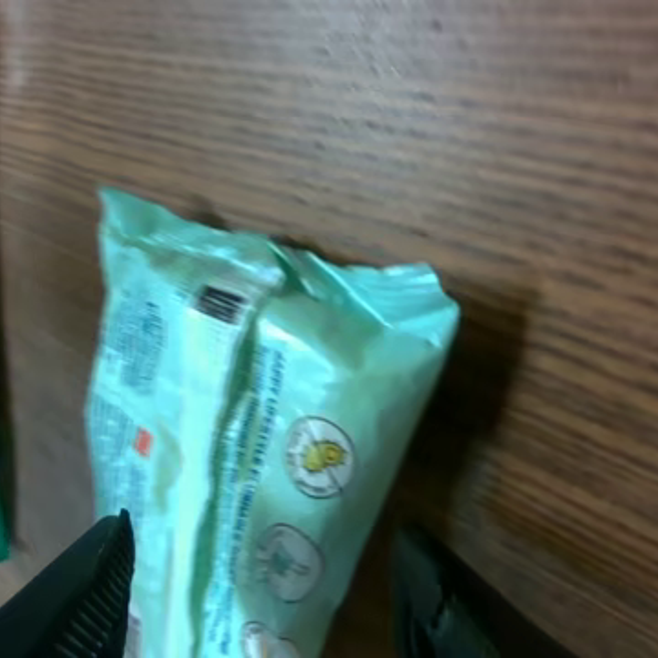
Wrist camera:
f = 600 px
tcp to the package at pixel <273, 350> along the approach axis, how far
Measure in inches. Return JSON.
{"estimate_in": 0.5}
